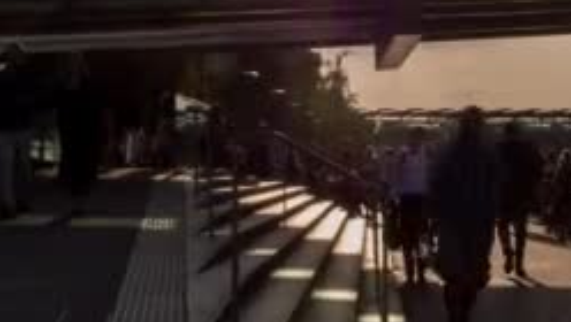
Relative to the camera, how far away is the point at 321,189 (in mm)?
28690

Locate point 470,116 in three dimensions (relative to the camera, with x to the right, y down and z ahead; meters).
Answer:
(1.45, -0.35, 10.61)

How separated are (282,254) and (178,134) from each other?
25.3 meters

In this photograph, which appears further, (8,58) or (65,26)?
(65,26)

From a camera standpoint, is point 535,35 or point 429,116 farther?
point 429,116

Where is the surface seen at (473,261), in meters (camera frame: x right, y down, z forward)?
(1.44, 0.77, 10.40)

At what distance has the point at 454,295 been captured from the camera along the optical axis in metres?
10.5

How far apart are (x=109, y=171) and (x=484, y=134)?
1825cm

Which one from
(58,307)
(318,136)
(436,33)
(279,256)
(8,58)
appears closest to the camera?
(58,307)

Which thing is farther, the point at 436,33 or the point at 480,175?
the point at 436,33

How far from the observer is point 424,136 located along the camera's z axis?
55.1ft

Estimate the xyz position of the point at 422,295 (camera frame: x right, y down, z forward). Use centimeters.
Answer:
(152, 149, 1497)

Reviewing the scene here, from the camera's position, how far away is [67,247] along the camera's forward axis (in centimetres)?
1148

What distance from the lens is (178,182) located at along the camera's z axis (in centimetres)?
2286

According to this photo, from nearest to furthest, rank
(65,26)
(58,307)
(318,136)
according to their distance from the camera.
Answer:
(58,307)
(65,26)
(318,136)

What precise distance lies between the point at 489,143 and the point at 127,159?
2527cm

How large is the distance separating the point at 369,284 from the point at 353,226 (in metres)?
7.06

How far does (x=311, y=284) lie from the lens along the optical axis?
11.1 meters

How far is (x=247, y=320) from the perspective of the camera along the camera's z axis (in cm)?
855

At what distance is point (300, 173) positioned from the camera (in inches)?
1166

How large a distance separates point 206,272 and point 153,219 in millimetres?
4330

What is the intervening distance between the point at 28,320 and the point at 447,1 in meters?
23.5

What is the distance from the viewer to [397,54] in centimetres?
3501
